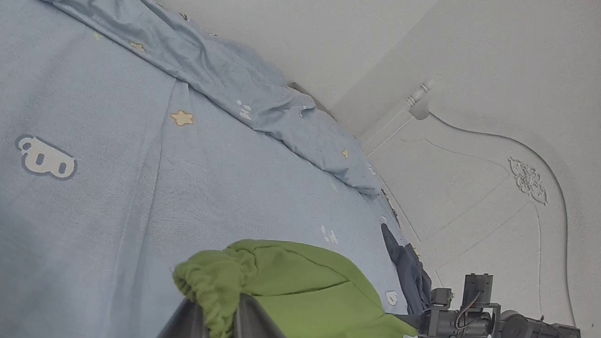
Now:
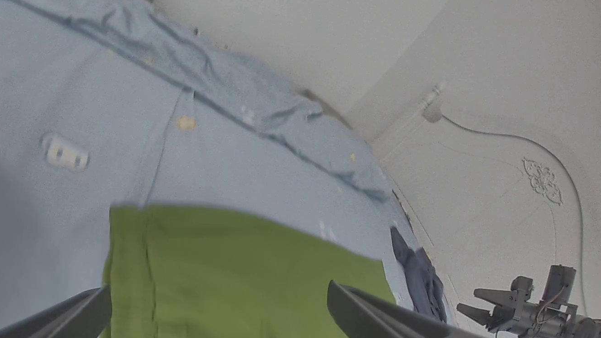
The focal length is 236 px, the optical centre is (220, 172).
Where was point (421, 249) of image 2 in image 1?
[409, 245]
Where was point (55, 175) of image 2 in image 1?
[36, 186]
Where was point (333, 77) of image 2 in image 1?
[321, 71]
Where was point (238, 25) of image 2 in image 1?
[227, 14]
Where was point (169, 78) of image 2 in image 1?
[162, 67]
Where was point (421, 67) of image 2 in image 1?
[409, 64]
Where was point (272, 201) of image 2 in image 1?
[275, 203]
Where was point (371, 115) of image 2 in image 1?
[358, 109]
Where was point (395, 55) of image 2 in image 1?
[384, 51]
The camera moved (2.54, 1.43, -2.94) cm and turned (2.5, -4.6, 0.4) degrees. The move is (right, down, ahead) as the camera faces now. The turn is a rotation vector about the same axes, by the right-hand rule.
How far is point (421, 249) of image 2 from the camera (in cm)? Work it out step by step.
Match in image 1: (409, 245)
Lens distortion: too large to triangulate
Depth ≈ 70.0 cm
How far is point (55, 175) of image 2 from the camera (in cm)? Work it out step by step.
Match in image 1: (36, 186)
Lens distortion: too large to triangulate
Depth ≈ 18.1 cm
